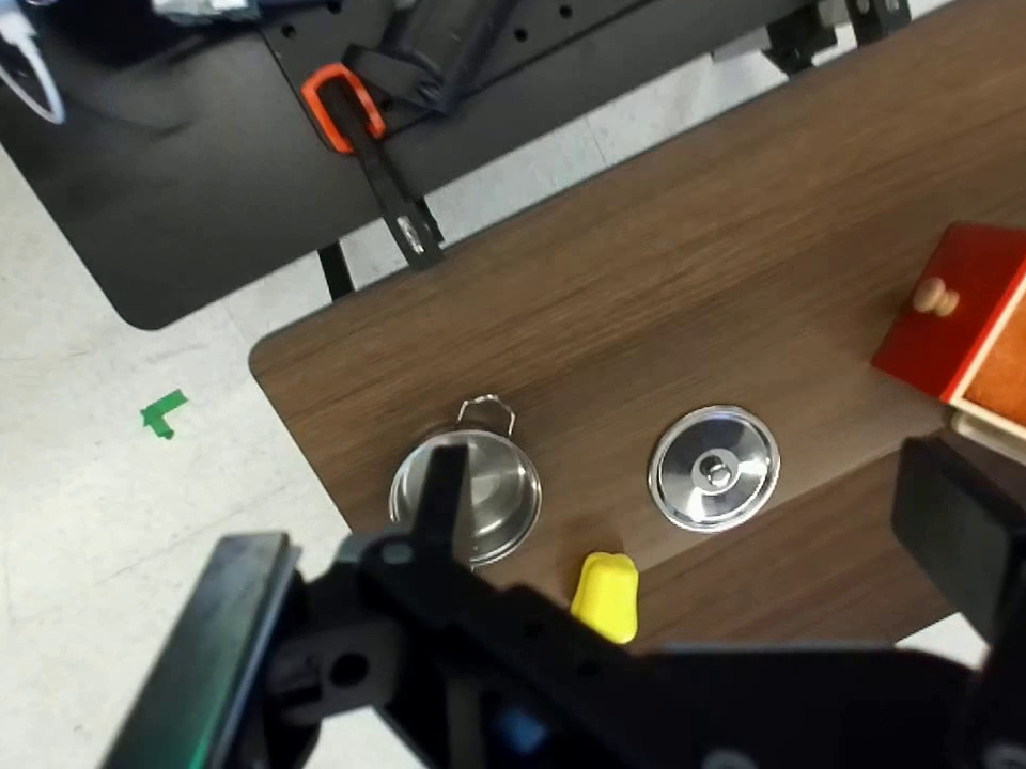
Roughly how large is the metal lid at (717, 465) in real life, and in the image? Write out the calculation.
Actual size ≈ 10.1 cm
Endpoints: (661, 511), (766, 427)
Size in pixels = √((766 − 661)² + (511 − 427)²) = 134 px
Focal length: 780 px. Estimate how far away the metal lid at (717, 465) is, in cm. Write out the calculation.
Depth = focal length × actual size / size in pixels = 780 × 10.1 / 134 = 58.8 cm
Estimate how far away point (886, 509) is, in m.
0.62
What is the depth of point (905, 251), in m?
0.56
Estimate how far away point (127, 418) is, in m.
1.23
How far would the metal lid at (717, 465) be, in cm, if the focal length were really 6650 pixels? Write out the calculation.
Depth = focal length × actual size / size in pixels = 6650 × 10.1 / 134 = 501.2 cm
